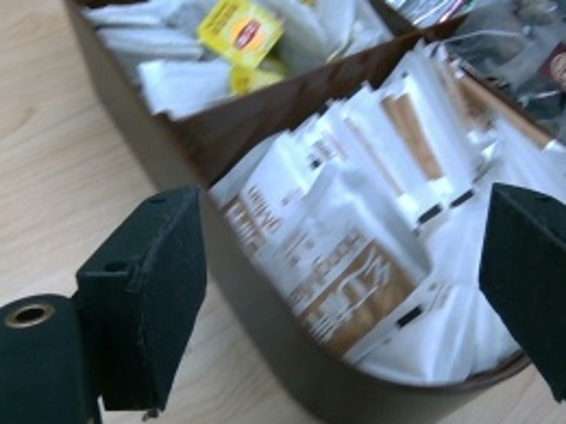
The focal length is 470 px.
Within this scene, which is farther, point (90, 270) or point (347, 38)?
point (347, 38)

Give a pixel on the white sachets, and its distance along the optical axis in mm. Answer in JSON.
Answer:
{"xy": [364, 240], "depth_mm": 147}

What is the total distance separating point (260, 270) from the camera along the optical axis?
0.122m

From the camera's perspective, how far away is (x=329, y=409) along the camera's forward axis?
143 millimetres

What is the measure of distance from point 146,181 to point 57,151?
46mm

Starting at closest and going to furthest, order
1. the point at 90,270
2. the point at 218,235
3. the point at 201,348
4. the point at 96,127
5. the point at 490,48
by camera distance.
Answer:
the point at 90,270, the point at 218,235, the point at 201,348, the point at 490,48, the point at 96,127

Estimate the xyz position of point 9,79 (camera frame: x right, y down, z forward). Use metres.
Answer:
(-0.139, -0.067, 0.252)

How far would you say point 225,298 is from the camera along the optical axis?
18.4cm

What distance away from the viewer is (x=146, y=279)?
7.5 centimetres

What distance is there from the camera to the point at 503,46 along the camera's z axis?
19.9cm

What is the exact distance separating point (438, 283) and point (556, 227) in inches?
2.76

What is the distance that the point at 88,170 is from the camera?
0.219 meters

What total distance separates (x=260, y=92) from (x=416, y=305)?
97 millimetres

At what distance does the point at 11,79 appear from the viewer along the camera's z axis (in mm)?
252

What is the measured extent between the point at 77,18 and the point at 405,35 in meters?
0.133

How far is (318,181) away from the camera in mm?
155

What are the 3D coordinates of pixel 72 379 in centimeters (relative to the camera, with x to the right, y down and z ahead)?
(-2.6, 2.1, 5.9)

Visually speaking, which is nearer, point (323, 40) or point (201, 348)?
point (201, 348)
